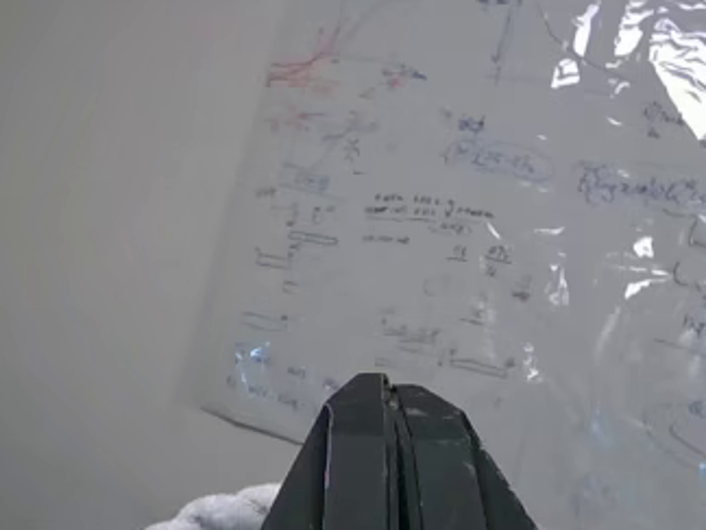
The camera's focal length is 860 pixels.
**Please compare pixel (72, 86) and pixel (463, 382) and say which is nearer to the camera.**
Pixel (463, 382)

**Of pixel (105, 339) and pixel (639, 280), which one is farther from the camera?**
Pixel (105, 339)

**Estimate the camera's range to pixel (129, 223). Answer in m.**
~1.69 m

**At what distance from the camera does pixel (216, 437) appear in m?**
~1.51 m

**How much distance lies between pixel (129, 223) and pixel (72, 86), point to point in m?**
~0.36 m

